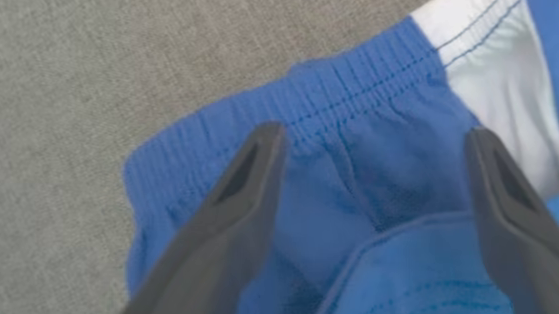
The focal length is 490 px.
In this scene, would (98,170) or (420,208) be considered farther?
(98,170)

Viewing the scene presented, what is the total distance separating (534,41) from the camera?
11.0cm

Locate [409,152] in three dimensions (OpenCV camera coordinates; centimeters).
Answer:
(3.3, -0.1, 12.5)

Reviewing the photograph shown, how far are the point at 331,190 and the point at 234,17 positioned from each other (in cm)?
7.4

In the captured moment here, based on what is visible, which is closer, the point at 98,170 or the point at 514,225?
the point at 514,225

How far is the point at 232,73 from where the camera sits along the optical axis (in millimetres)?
168

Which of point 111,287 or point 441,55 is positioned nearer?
point 441,55

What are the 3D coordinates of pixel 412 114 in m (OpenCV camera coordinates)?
(0.034, -0.011, 0.123)

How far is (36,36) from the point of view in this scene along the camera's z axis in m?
0.184

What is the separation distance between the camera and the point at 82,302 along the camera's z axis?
176 mm

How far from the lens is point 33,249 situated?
18.1 cm

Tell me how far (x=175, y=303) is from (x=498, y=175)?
0.188 feet

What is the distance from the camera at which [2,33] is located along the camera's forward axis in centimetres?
18.8

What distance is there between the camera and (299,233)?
13.4 cm

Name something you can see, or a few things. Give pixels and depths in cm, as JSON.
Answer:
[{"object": "shorts", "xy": [364, 115], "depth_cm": 12.6}]

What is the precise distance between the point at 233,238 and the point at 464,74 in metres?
0.074

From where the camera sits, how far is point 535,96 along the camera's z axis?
4.42 inches

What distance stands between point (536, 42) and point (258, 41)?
9.1cm
